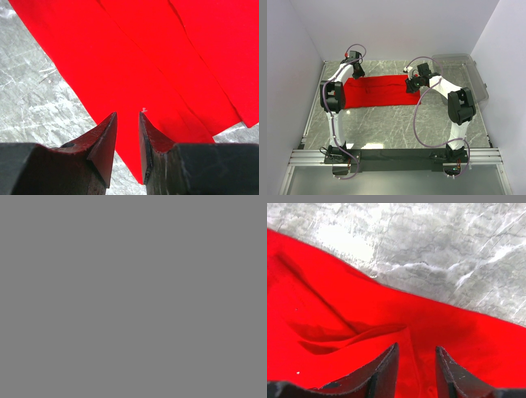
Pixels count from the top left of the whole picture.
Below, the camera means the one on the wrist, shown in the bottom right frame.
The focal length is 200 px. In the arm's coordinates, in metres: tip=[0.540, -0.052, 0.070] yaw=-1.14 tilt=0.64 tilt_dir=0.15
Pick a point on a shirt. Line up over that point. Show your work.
Shirt: pixel (415, 396)
Going straight down, the gripper lands at: (409, 333)
Gap right in the picture ≈ 0.005 m
Gap up in the picture ≈ -0.072 m
Picture right, in the arm's axes = (cos(yaw), sin(yaw)) = (cos(-1.14), sin(-1.14)) = (0.418, -0.909)
Picture up, in the arm's axes = (-sin(yaw), cos(yaw)) = (0.909, 0.418)
Move = gap right × picture right + gap up × picture up = 0.005 × (0.418, -0.909) + (-0.072) × (0.909, 0.418) = (-0.063, -0.035) m
Target = tip + move = (0.540, -0.052) + (-0.063, -0.035) = (0.477, -0.087) m
Distance to move = √((-0.063)² + (-0.035)²) = 0.072 m
Already lined up (within 0.02 m)? 0.072 ≥ 0.02, so no
